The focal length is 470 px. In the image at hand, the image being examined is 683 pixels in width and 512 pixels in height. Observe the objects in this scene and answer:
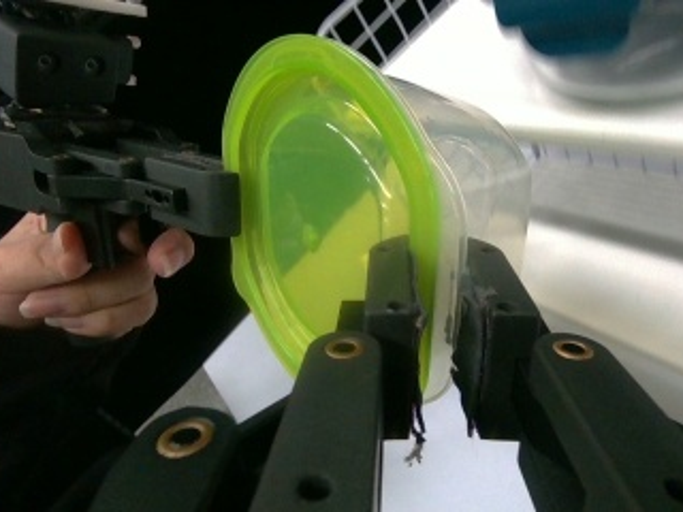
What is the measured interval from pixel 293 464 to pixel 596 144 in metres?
0.18

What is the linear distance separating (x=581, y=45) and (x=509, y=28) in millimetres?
27

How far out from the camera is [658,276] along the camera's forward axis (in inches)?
12.22

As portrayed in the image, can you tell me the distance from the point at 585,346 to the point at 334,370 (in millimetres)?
39

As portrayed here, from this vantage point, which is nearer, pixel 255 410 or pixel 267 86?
pixel 267 86

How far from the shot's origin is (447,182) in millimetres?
101

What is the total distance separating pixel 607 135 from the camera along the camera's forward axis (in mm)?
170

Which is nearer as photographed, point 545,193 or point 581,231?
point 581,231

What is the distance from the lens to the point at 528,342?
75 millimetres

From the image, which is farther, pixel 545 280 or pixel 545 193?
pixel 545 193

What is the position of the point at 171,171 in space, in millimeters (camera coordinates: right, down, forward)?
(-59, -30, 170)

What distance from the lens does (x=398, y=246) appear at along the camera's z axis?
107mm

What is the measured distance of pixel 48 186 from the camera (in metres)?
0.19

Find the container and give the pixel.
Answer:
[340, 190]

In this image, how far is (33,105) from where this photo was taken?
213mm

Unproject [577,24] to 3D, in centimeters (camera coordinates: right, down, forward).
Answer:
(7.5, -7.4, 14.1)

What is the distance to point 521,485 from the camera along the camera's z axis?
292mm

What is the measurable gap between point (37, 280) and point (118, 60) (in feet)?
0.36
